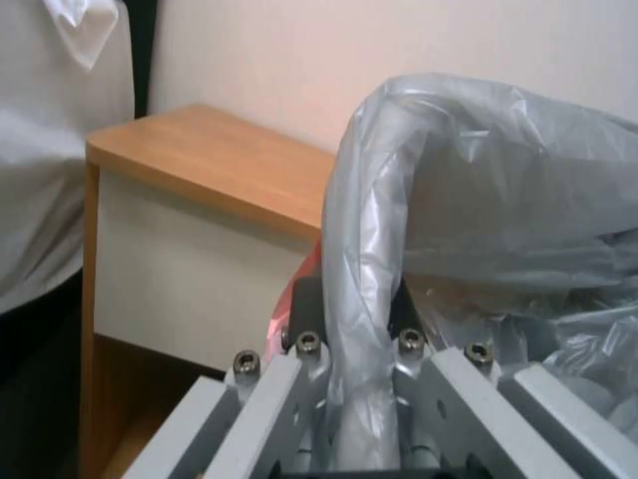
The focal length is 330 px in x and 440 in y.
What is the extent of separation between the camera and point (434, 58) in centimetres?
58.5

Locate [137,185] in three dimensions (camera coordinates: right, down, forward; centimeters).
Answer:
(-17.4, -4.1, 30.8)

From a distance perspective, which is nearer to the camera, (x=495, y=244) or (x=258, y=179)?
(x=495, y=244)

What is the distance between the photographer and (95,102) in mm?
399

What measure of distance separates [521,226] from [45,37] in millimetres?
440

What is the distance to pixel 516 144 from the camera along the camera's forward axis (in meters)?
0.150

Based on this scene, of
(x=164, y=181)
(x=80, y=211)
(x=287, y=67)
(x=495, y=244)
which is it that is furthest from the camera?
(x=287, y=67)

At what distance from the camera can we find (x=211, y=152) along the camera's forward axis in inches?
15.04

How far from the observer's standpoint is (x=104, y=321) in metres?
0.354

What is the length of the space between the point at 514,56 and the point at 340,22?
322 mm

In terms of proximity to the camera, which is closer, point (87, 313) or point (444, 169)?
point (444, 169)

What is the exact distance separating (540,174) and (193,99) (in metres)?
0.581

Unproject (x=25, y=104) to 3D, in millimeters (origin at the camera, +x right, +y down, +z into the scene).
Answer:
(-285, -101, 309)

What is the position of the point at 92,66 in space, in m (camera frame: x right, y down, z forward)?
(-0.263, -0.153, 0.369)

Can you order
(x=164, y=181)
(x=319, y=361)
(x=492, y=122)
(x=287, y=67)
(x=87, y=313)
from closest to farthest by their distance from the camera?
(x=319, y=361), (x=492, y=122), (x=164, y=181), (x=87, y=313), (x=287, y=67)

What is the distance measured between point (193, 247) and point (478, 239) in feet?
0.864

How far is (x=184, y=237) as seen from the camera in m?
0.326

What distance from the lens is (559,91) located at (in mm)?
611

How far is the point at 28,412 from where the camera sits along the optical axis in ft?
1.571

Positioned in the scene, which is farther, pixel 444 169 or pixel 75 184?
pixel 75 184

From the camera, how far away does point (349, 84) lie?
0.595 meters

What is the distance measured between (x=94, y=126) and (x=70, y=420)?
0.388m

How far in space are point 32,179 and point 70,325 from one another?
26.0 centimetres
